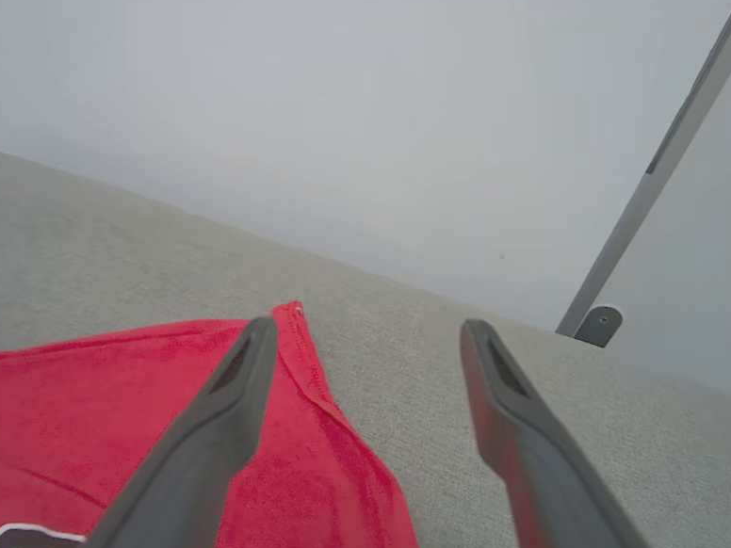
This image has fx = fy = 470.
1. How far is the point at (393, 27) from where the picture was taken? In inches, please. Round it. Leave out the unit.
18
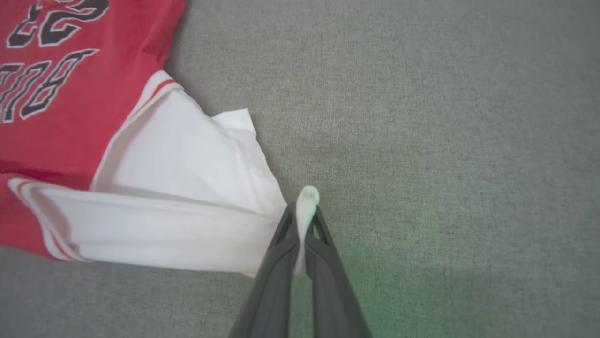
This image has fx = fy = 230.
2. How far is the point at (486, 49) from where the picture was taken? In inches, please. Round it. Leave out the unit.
6
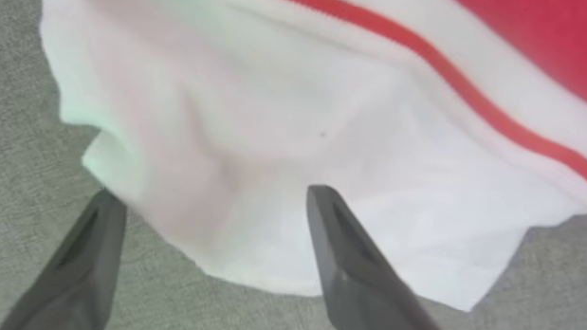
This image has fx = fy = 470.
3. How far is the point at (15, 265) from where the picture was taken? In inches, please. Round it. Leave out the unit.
6
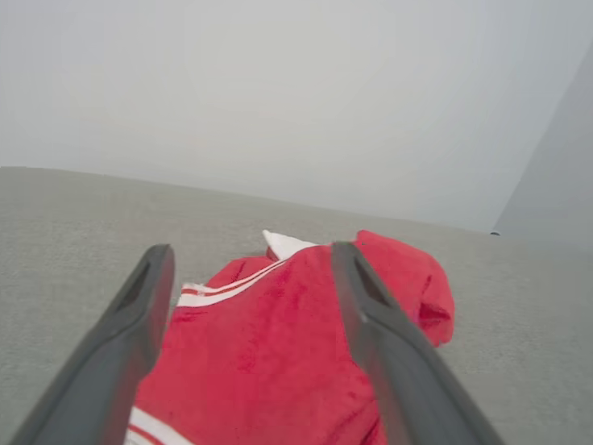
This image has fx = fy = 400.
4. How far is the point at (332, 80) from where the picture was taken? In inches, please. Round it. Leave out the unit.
26
